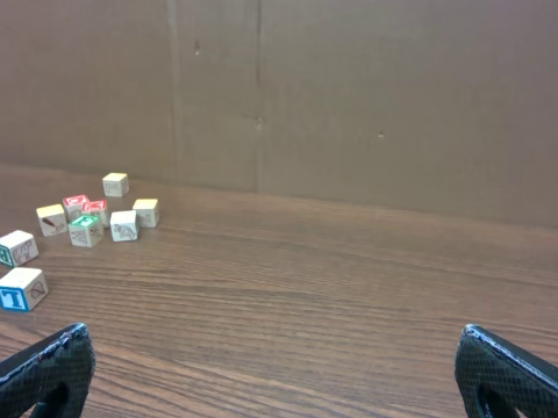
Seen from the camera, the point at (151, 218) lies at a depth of 52 centimetres.
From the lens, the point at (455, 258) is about 48 centimetres away.
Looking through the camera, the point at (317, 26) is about 53 centimetres away.
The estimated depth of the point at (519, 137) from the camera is 53 centimetres.
